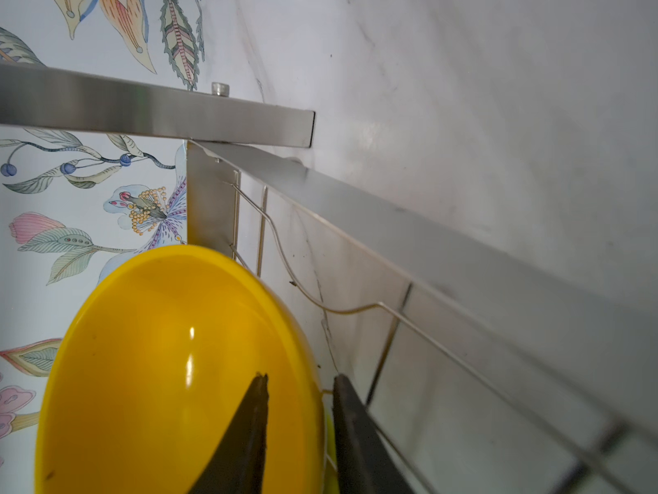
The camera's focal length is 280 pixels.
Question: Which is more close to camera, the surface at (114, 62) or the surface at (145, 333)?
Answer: the surface at (145, 333)

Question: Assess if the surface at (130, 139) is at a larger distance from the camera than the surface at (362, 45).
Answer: yes

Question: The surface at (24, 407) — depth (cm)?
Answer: approx. 27.8 cm

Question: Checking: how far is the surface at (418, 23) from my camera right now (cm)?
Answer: approx. 10.7 cm

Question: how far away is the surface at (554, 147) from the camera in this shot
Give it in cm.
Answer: approx. 8.4 cm

